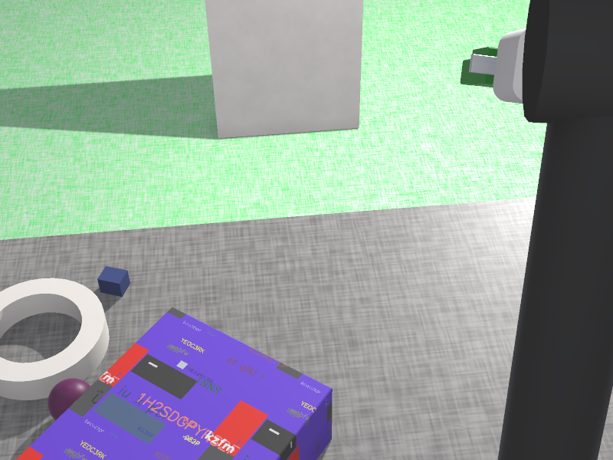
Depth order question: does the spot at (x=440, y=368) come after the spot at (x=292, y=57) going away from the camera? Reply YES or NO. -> NO
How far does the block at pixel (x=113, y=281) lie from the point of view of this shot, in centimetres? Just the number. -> 78.2
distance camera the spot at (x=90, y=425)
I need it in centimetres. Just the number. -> 61.4
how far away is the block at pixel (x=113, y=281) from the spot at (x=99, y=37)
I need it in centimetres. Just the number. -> 185.7
